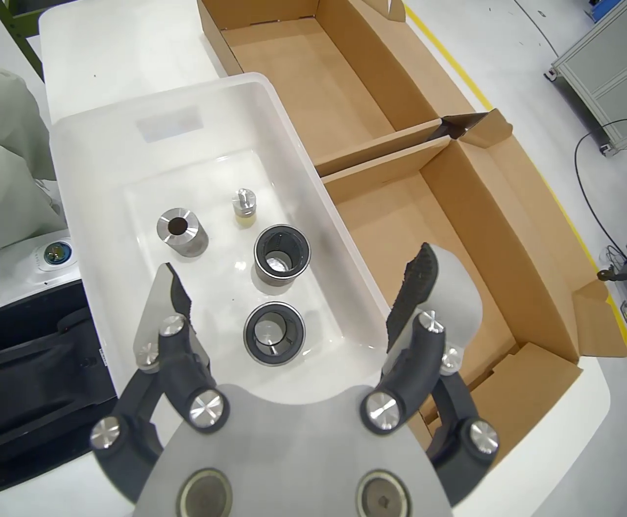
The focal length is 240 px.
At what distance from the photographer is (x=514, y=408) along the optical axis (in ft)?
0.775

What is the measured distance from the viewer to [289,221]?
0.296m

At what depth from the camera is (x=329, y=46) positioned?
0.395 m

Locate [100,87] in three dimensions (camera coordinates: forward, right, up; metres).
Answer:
(0.300, -0.283, 0.222)

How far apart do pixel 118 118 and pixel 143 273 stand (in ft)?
0.501

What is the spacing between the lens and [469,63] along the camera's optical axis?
1.582 metres

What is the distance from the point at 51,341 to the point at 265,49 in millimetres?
717

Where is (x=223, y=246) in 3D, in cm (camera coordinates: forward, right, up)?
(27.6, -9.8, 0.2)

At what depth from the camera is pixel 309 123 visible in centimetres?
34.3

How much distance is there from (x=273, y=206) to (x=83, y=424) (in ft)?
2.070

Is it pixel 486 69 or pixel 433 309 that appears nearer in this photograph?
pixel 433 309

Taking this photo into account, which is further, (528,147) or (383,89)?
(528,147)

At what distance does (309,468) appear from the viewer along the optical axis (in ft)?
0.159

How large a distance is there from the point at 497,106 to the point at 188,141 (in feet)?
6.836

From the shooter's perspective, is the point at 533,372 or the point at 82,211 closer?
the point at 82,211

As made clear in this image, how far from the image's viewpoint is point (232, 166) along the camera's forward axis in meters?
0.304

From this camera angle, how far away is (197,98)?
0.220 metres

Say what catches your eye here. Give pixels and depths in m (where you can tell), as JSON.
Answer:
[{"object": "small stud", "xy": [244, 205], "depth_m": 0.244}, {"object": "clear plastic bin", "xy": [294, 143]}]
